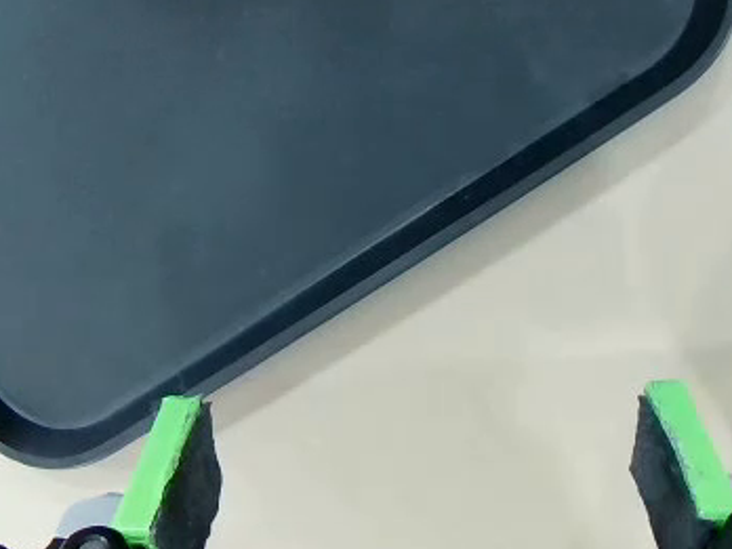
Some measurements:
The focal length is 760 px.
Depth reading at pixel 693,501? ~10.0 centimeters
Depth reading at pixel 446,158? ~25.3 centimeters
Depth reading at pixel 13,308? ~28.3 centimeters
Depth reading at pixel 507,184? ~24.0 centimeters
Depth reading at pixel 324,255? ~26.0 centimeters
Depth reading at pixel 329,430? ~26.2 centimeters
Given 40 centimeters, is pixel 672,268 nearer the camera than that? yep
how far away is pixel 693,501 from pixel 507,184 ~15.3 centimeters
